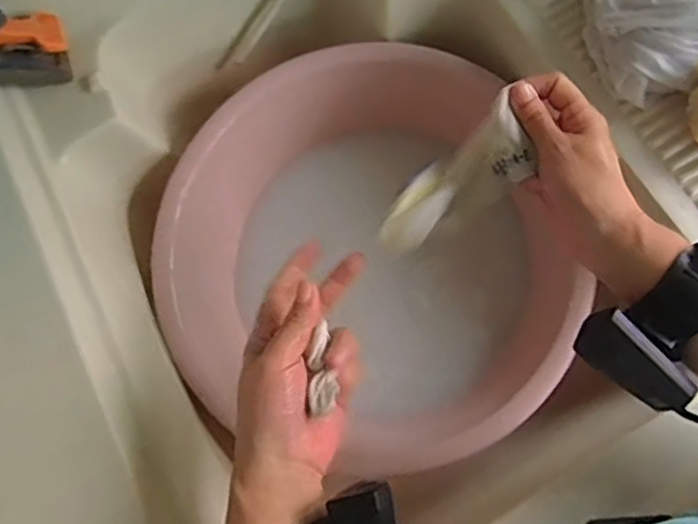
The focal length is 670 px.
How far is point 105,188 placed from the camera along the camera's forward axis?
0.59 metres

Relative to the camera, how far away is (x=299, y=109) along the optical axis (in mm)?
637

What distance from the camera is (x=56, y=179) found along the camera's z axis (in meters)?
0.56

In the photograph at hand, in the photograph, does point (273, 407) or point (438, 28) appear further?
point (438, 28)

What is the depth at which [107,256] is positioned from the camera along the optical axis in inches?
22.29

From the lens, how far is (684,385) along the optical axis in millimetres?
378

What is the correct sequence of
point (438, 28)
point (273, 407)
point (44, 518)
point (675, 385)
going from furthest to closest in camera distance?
point (438, 28), point (44, 518), point (273, 407), point (675, 385)

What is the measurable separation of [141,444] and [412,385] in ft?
0.83

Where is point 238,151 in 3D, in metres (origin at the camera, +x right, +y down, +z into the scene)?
(-0.099, -0.104, 0.632)

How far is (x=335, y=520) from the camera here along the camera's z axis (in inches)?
15.49

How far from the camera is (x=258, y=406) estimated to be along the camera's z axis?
419 millimetres

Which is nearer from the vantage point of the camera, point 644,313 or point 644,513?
point 644,313

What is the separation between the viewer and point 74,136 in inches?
22.96

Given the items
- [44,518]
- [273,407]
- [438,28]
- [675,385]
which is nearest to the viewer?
[675,385]

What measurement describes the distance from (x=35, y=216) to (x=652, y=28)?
47.9 centimetres

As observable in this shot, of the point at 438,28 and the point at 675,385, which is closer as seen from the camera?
the point at 675,385

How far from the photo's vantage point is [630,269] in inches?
15.23

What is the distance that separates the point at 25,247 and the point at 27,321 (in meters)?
0.05

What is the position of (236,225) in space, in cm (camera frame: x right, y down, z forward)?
(-10.4, -3.7, 66.5)

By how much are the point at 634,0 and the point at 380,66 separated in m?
0.24

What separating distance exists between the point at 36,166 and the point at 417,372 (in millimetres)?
369

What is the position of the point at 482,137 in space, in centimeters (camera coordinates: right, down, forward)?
(9.0, -8.3, 43.4)

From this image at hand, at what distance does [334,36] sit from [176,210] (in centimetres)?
23.9
